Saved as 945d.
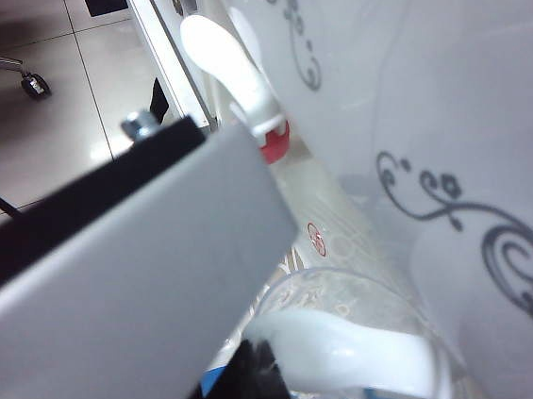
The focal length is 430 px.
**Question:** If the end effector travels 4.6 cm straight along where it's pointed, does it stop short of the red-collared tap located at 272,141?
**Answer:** yep

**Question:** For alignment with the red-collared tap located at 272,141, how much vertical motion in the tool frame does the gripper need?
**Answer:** up 0.6 cm

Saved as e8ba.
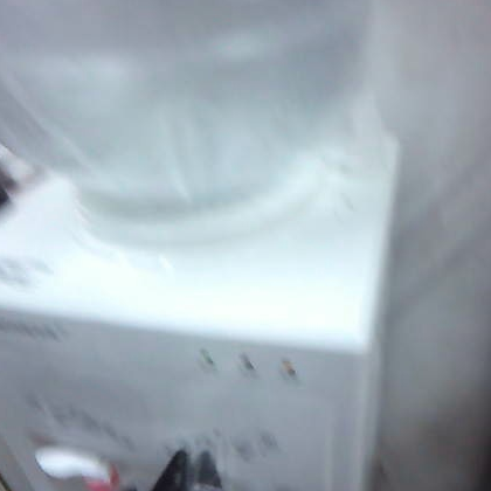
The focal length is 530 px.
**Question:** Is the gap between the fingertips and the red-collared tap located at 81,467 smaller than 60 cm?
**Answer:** yep

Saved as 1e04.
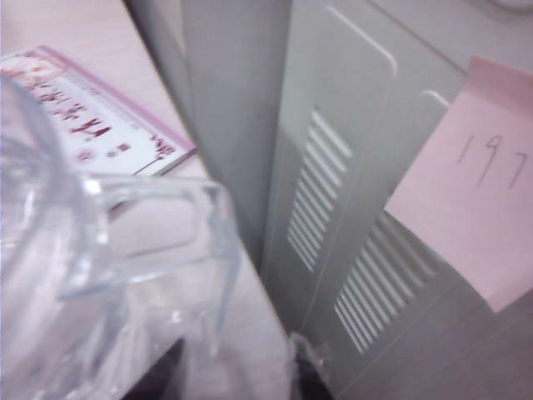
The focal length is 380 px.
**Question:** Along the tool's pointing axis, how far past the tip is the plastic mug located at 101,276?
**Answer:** 5.5 cm

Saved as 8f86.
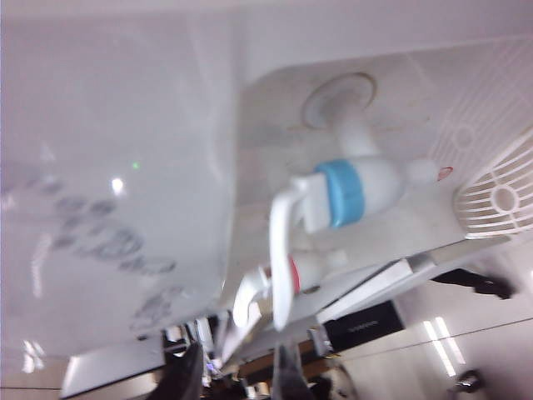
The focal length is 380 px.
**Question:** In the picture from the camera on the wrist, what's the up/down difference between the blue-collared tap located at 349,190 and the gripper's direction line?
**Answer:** up 1.6 cm

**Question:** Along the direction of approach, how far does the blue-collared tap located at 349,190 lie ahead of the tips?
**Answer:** 5.1 cm

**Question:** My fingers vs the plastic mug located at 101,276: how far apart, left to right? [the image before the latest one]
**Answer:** left 6.2 cm

